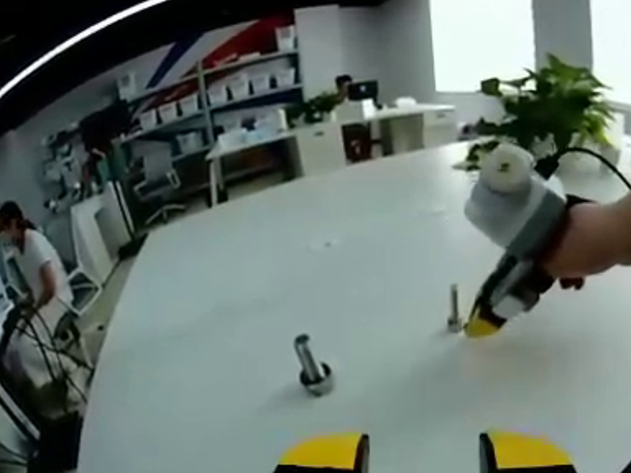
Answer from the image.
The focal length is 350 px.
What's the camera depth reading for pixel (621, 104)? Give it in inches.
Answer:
62.8 inches
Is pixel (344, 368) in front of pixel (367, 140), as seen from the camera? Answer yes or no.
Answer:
yes
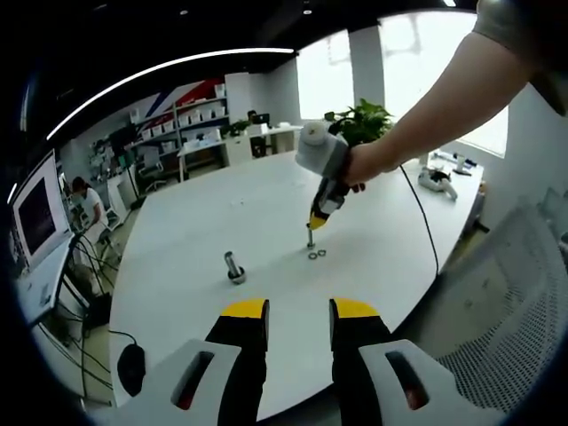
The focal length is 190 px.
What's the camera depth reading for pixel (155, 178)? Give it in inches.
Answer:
143.0 inches
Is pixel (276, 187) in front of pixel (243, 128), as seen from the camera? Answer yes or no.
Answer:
yes
